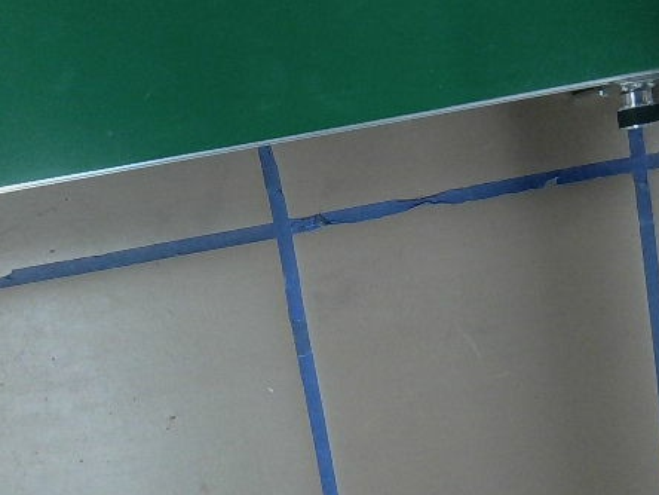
Prompt: Along the viewing direction, how far away is the spot at pixel (638, 94)? Answer in millimetres. Reply in plain English.
Response: The spot at pixel (638, 94) is at a depth of 410 millimetres.

Prompt: is the spot at pixel (431, 86) behind the spot at pixel (437, 473) depth-wise
Response: no

Prompt: Is it the spot at pixel (186, 3) or the spot at pixel (55, 191) that's farther from the camera? Reply in plain English.
Response: Comparing the spot at pixel (186, 3) with the spot at pixel (55, 191), the object at greater depth is the spot at pixel (55, 191).

Prompt: Please give distance of the spot at pixel (431, 86) from the spot at pixel (545, 106). Answer in millimetres. Reply in plain English.
Response: The distance from the spot at pixel (431, 86) to the spot at pixel (545, 106) is 118 millimetres.

Prompt: What depth does the camera see the spot at pixel (545, 106) at? Answer in millimetres. Reply in plain English.
Response: The depth of the spot at pixel (545, 106) is 454 millimetres.

Prompt: How far apart are the spot at pixel (441, 464) and the spot at pixel (55, 191) in real space, point to point? Answer in millimetres. Reply in plain English.
Response: The 3D distance between the spot at pixel (441, 464) and the spot at pixel (55, 191) comes to 315 millimetres.

Prompt: How far is the spot at pixel (638, 94) located from the spot at pixel (437, 473)? Answer in millimetres. Reply in plain English.
Response: The distance of the spot at pixel (638, 94) from the spot at pixel (437, 473) is about 275 millimetres.

